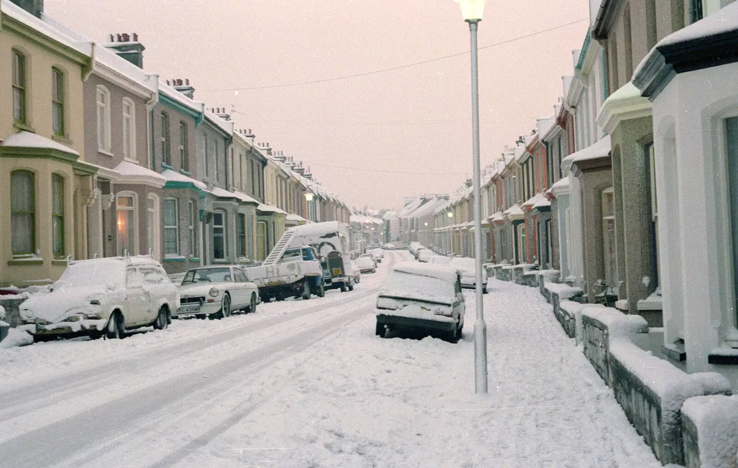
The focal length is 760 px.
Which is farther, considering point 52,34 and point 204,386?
point 52,34

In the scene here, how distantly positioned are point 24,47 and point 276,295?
12.5 meters

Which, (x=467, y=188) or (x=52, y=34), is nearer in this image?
(x=52, y=34)

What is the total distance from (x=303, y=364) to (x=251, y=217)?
27558mm

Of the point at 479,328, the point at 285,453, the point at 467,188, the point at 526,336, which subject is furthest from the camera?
the point at 467,188

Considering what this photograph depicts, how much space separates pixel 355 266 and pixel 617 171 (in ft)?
100

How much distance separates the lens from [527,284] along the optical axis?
37031 millimetres

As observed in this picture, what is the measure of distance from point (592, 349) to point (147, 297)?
9.85 meters

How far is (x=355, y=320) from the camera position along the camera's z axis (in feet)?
64.0

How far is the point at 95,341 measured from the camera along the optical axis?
1493 cm

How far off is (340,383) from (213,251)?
963 inches

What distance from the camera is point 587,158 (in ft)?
54.8

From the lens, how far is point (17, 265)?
17.6m

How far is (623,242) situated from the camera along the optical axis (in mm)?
13625

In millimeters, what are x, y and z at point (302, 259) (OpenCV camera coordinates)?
(-2754, 1039, 31312)

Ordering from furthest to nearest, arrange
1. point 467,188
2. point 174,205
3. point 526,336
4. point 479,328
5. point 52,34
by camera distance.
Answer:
point 467,188 > point 174,205 > point 52,34 > point 526,336 > point 479,328

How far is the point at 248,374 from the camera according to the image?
10992mm

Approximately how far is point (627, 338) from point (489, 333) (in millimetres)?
7672

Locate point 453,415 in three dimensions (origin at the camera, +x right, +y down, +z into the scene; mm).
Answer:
(940, 2015, 8414)

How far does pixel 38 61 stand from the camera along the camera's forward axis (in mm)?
18891

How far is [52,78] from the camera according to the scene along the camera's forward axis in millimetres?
19719

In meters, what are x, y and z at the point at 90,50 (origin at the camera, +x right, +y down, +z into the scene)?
(-7.84, -5.16, 21.33)

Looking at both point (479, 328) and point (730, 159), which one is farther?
point (479, 328)
